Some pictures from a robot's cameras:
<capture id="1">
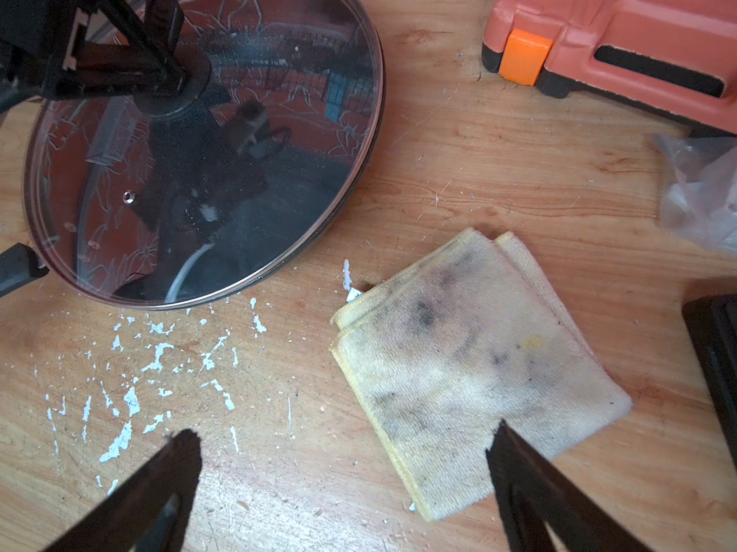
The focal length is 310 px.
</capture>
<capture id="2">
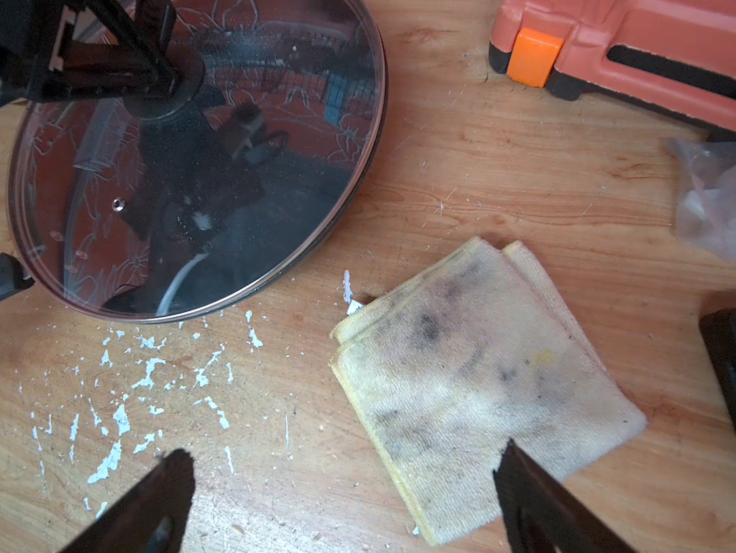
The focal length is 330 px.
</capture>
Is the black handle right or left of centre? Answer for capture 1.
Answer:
left
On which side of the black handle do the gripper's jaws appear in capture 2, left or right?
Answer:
right
